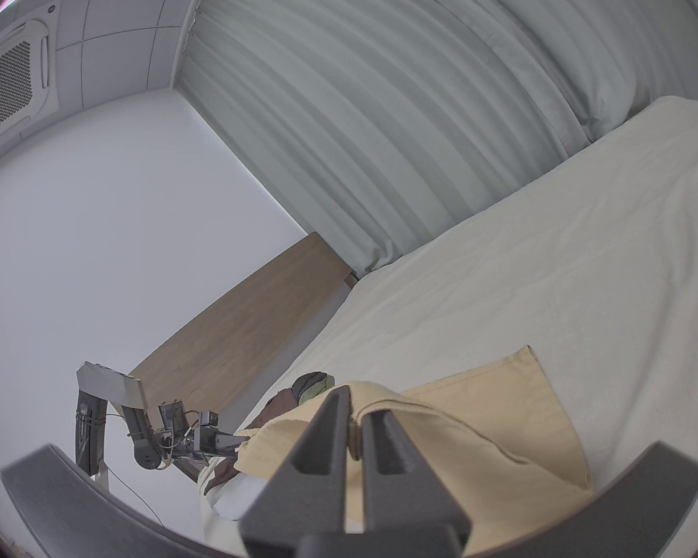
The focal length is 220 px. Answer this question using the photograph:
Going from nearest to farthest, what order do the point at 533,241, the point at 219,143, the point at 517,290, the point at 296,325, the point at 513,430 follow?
the point at 513,430 < the point at 517,290 < the point at 533,241 < the point at 296,325 < the point at 219,143

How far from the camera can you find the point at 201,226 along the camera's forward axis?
1152mm

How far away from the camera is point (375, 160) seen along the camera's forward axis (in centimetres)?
101.4

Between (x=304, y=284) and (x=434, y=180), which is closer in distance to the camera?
(x=434, y=180)

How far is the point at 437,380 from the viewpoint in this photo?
0.346m

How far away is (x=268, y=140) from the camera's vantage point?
1.236 meters

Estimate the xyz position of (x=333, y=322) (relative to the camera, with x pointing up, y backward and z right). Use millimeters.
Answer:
(-225, -1131, -78)

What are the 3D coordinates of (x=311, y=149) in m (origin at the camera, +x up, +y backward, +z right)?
(0.752, -1.163, -0.219)

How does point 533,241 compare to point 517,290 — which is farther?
point 533,241

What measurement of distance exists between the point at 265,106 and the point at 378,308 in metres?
1.380

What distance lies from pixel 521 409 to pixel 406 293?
0.605 m

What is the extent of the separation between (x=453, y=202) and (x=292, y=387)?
104.3cm

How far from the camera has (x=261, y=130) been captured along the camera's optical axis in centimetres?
121.9

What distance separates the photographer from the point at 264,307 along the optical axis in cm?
113.2

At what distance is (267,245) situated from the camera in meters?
1.355

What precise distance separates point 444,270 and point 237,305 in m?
0.975

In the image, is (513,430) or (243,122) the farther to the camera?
(243,122)

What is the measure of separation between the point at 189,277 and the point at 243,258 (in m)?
0.329

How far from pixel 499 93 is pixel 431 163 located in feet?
1.440

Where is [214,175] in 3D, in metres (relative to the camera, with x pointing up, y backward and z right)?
(0.708, -1.293, -0.931)

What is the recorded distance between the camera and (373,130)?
94.7cm

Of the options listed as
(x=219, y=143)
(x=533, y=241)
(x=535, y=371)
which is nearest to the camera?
(x=535, y=371)

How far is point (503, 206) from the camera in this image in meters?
0.752
